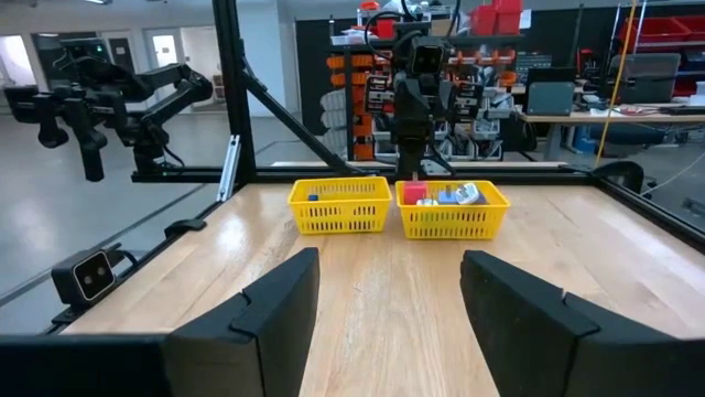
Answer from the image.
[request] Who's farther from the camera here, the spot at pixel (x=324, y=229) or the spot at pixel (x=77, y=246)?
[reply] The spot at pixel (x=77, y=246).
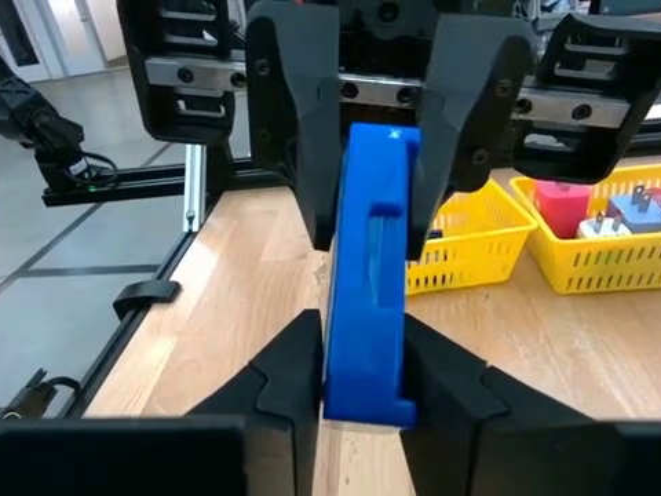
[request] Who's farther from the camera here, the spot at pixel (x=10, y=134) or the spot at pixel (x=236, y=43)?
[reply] The spot at pixel (x=10, y=134).
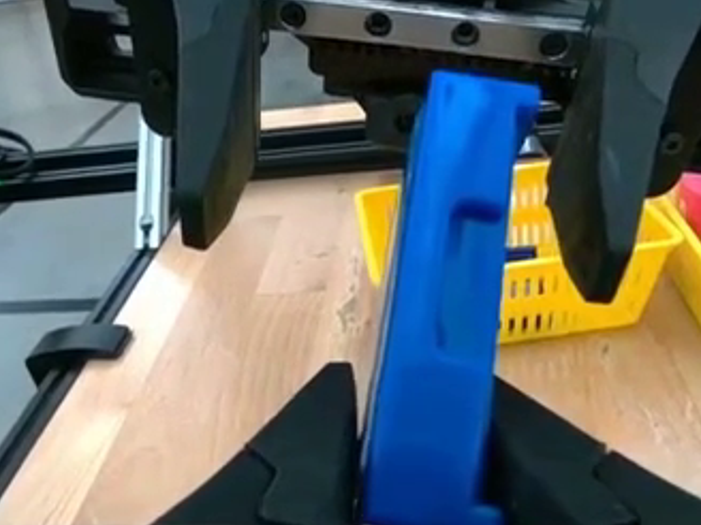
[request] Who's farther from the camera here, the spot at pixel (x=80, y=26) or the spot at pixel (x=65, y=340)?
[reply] The spot at pixel (x=65, y=340).
